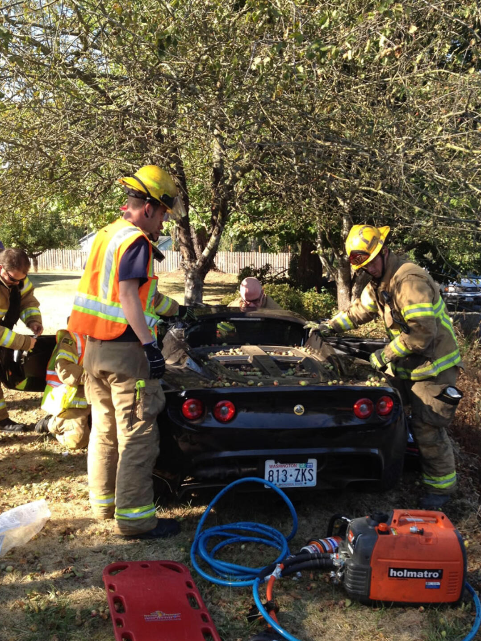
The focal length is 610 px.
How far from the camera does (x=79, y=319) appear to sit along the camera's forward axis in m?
3.72

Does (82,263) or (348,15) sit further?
(82,263)

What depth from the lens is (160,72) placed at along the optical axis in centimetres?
654

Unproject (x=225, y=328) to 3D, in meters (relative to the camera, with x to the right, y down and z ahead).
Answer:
(-0.12, 0.07, 4.94)

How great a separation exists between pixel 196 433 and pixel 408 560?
4.43 ft

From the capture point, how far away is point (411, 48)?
8.21 meters

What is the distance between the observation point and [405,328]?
4.39 meters

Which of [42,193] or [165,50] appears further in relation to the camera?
[42,193]

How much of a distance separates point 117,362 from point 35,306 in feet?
8.28

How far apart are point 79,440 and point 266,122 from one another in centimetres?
429

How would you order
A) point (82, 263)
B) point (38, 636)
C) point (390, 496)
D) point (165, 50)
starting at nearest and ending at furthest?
point (38, 636)
point (390, 496)
point (165, 50)
point (82, 263)

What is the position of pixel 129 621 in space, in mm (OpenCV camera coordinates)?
(-520, 1409, 2841)

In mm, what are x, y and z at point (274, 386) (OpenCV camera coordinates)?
(208, 400, 3711)

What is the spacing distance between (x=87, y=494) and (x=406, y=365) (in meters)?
2.52

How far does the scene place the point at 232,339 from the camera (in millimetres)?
4974

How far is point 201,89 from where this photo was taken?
22.1 feet

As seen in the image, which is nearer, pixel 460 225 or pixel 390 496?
pixel 390 496

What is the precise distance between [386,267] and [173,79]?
125 inches

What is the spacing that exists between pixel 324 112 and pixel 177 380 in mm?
4935

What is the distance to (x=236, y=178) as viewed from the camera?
320 inches

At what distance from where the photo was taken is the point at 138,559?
11.7 feet

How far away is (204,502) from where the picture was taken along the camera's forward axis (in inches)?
170

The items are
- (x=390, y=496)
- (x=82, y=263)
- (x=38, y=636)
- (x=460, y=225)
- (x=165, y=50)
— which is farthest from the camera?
(x=82, y=263)
